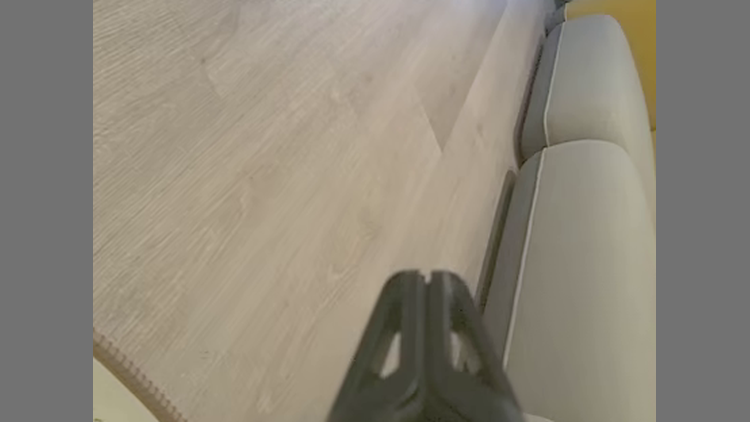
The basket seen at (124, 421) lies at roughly 1.5 feet from the camera.
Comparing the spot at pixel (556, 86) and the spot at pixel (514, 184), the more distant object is the spot at pixel (556, 86).
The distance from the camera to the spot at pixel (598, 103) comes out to 6.5 feet.
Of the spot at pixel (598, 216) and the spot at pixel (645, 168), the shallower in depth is the spot at pixel (598, 216).
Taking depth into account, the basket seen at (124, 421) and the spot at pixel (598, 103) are 5.9 feet apart.
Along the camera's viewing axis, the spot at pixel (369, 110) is 3.9 feet out.
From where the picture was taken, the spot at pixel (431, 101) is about 4.9 feet away.
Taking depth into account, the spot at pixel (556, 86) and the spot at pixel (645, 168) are 1.4 feet apart.
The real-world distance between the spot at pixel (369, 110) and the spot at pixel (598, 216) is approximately 2.1 feet.
